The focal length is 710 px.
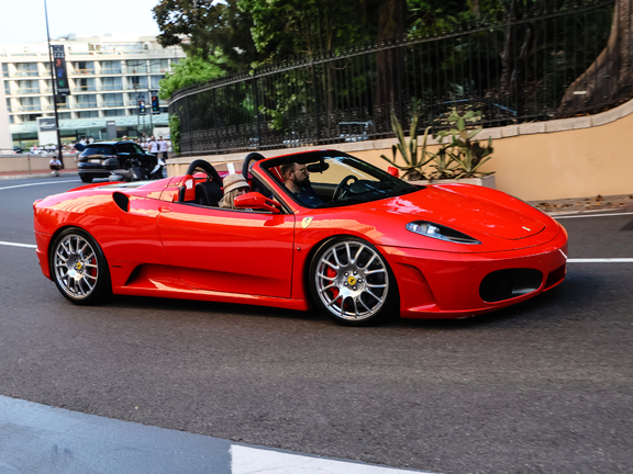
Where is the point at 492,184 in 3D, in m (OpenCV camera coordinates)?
(2.55, -0.75, 10.29)

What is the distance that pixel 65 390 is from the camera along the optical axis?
4.09 meters

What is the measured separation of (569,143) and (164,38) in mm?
27931

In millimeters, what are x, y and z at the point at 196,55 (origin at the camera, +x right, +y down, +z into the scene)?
(-5851, -8844, 34634)

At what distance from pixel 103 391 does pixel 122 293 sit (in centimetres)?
205

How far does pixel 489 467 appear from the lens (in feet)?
9.04

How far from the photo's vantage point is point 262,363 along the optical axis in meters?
4.31

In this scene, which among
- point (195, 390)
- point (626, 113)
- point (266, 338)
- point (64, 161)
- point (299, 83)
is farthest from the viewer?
point (64, 161)

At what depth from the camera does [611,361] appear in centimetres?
375

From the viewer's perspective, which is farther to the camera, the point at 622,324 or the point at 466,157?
the point at 466,157

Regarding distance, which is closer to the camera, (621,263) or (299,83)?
(621,263)

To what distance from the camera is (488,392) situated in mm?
3499

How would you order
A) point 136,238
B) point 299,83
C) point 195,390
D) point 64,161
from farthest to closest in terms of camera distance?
1. point 64,161
2. point 299,83
3. point 136,238
4. point 195,390

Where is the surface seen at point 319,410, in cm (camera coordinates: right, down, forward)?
(1, 86, 350)

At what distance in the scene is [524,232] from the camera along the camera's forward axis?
4.78m

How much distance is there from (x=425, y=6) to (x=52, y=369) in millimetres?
20823

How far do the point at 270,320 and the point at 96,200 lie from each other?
2.01 m

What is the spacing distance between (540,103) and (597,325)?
6836mm

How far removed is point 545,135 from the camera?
10261 mm

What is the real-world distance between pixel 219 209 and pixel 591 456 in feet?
11.2

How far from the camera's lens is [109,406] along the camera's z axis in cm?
378

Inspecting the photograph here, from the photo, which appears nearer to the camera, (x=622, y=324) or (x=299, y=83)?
(x=622, y=324)

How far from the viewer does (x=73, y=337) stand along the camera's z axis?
5.23 meters
